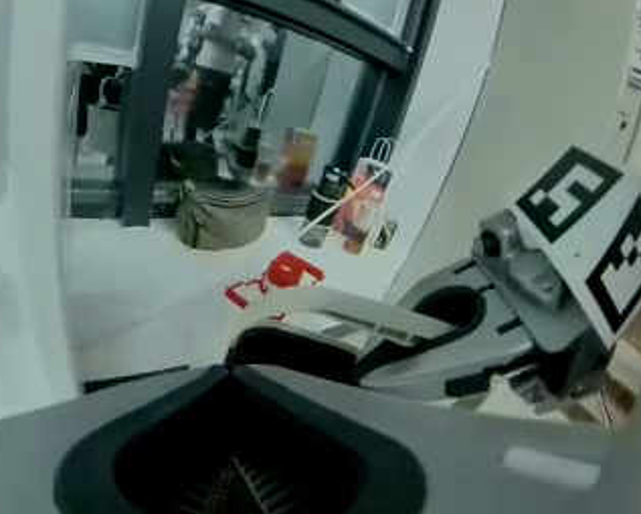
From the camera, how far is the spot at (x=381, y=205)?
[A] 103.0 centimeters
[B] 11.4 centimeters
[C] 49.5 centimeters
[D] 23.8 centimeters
A

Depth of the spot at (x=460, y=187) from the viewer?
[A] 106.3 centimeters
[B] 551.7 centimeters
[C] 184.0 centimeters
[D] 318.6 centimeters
A

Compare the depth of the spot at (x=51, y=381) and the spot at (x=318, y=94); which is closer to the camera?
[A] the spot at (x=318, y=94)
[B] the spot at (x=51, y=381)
B

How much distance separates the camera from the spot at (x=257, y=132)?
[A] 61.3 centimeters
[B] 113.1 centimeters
B

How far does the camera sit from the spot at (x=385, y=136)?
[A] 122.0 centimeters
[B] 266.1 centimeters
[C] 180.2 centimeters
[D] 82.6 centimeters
A

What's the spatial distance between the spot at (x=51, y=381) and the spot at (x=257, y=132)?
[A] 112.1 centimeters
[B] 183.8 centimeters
A

